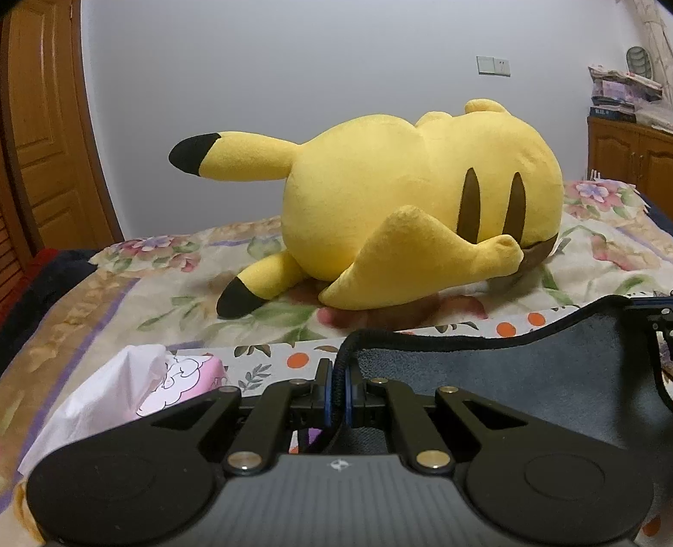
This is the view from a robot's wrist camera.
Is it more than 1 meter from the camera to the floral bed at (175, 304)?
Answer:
no
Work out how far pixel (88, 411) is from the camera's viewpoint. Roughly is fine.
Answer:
12 centimeters
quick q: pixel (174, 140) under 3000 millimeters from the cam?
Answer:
yes
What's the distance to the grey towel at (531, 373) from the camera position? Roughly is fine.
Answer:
19 centimeters
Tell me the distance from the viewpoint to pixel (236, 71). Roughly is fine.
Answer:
115 centimeters
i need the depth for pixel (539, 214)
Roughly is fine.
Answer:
33 centimeters
